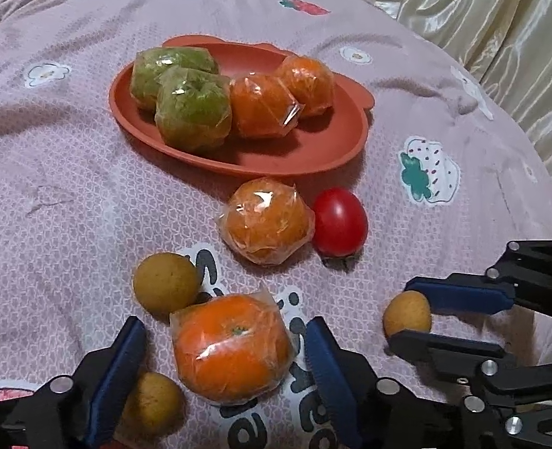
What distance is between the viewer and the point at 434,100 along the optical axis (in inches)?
11.35

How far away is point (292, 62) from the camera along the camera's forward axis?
0.592ft

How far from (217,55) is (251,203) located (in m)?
0.14

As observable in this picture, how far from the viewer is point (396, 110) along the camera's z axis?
236mm

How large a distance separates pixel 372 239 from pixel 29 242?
16.8 cm

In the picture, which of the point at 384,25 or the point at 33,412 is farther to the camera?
the point at 384,25

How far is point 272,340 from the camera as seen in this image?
0.10m

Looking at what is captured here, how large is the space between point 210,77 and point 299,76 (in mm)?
60

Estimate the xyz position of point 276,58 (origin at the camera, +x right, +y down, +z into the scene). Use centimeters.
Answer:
(0.5, -12.3, 21.2)

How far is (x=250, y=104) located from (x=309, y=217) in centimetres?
6.8

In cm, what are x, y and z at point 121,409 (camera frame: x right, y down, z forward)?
(-4.4, 5.4, 7.3)

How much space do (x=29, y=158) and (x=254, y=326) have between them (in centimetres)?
14.6

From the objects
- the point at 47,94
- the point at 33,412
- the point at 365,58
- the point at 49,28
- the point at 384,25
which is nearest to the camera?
the point at 33,412

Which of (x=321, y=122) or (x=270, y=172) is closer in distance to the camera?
(x=270, y=172)

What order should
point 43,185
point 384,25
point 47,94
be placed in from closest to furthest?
point 43,185 → point 47,94 → point 384,25

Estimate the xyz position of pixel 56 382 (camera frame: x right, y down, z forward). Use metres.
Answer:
(-0.057, 0.042, 0.062)

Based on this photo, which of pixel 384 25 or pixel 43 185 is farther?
pixel 384 25

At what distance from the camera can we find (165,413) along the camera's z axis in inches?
3.58

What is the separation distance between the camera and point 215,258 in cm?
13.8

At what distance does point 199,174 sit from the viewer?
0.16m

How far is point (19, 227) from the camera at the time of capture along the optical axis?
106 millimetres

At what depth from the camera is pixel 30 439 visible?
0.134ft

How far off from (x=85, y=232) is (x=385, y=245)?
149 millimetres
